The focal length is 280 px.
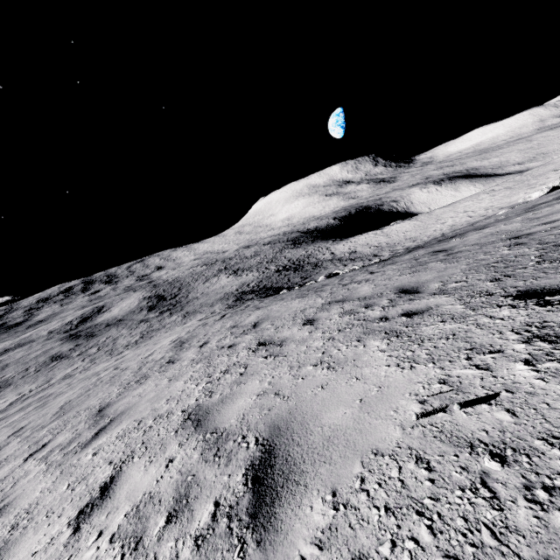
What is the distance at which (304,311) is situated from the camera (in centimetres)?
699

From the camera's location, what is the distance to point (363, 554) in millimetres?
1231

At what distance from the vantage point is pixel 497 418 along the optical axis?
5.26 ft

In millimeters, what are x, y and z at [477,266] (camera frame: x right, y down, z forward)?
(3364, -231, 4773)

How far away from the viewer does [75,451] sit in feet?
14.2

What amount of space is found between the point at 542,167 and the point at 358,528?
5465 cm

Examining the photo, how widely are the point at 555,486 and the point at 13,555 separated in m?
4.06

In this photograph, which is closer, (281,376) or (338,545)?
(338,545)

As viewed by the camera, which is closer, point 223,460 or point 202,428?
point 223,460

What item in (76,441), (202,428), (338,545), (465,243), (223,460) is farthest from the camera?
(465,243)

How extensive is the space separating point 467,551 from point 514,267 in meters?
4.06

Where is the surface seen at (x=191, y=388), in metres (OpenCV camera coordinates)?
(-1.51, 1.85, 4.76)

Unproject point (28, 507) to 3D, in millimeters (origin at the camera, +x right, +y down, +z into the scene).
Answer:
(-2906, 2633, 3234)

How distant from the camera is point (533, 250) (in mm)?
4430

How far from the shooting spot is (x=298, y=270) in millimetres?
48469

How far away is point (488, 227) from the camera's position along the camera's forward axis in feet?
30.8

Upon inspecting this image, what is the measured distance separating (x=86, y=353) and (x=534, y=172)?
63724 mm

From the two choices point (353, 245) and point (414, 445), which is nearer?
point (414, 445)

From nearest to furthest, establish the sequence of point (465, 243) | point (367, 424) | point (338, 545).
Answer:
1. point (338, 545)
2. point (367, 424)
3. point (465, 243)

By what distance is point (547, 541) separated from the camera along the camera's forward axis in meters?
1.01

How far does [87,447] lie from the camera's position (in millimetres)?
4266

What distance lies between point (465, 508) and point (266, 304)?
10996 millimetres

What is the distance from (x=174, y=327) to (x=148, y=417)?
28.0m
